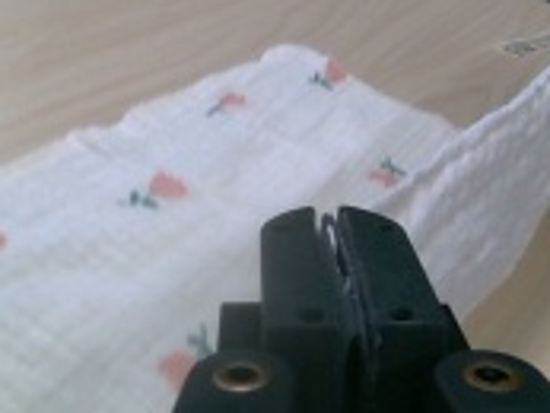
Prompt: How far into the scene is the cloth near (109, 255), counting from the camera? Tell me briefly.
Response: The cloth near (109, 255) appears at a camera distance of 259 mm.

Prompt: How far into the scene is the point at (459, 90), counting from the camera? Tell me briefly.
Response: The point at (459, 90) appears at a camera distance of 417 mm.

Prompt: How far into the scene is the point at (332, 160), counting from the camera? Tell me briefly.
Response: The point at (332, 160) appears at a camera distance of 335 mm.

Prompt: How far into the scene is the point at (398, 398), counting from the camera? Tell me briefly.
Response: The point at (398, 398) appears at a camera distance of 78 mm.

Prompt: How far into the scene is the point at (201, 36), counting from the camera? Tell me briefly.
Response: The point at (201, 36) appears at a camera distance of 409 mm.

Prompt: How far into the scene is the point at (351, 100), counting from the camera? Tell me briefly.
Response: The point at (351, 100) appears at a camera distance of 383 mm.

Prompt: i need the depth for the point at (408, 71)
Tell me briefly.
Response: The camera sees the point at (408, 71) at a depth of 424 mm.

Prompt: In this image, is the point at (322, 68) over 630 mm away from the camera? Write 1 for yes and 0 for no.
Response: 0

